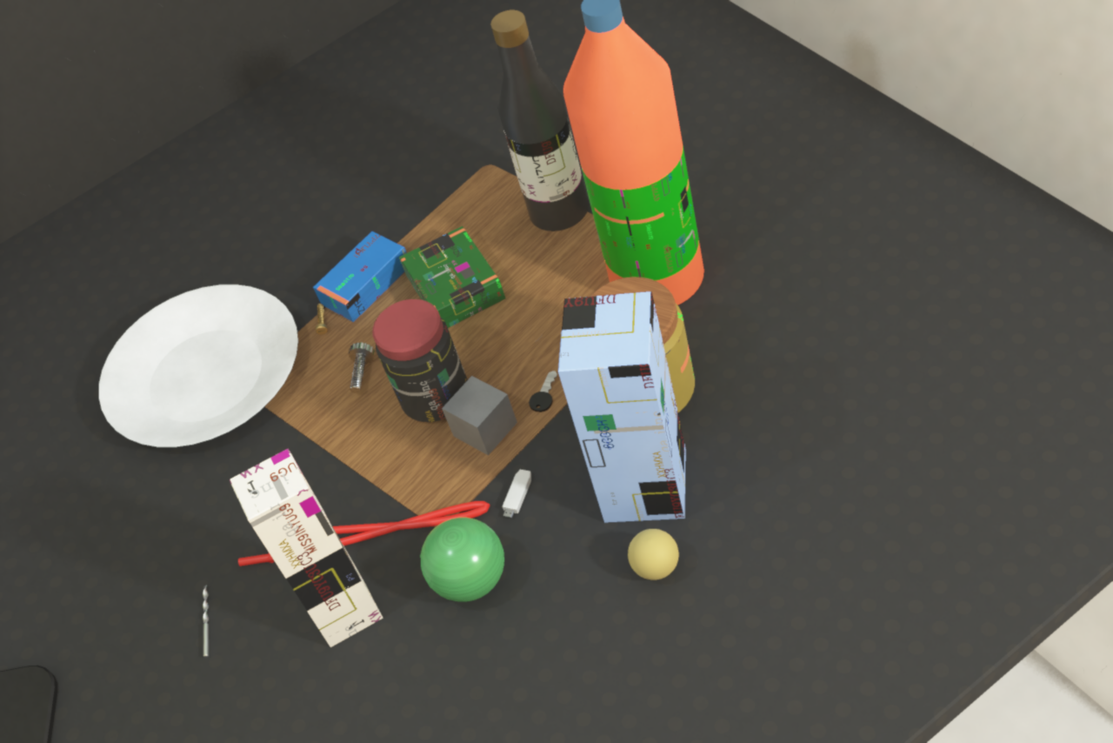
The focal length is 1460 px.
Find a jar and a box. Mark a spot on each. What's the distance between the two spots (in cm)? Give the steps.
Jar: pixel (418, 358), depth ≈ 123.3 cm
Box: pixel (361, 277), depth ≈ 139.4 cm
Difference across the image ≈ 10.5 cm
Depth difference = 139.4 − 123.3 = 16.1 cm
Straight-line distance = √(difference across the image² + depth difference²) = √(10.5² + 16.1²) = 19.2 cm
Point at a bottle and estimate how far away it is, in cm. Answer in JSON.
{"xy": [537, 130], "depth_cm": 132.2}
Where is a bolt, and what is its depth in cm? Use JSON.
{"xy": [360, 359], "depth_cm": 134.2}
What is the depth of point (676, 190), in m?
1.24
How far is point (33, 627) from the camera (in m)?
1.25
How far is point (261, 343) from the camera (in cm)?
139.4
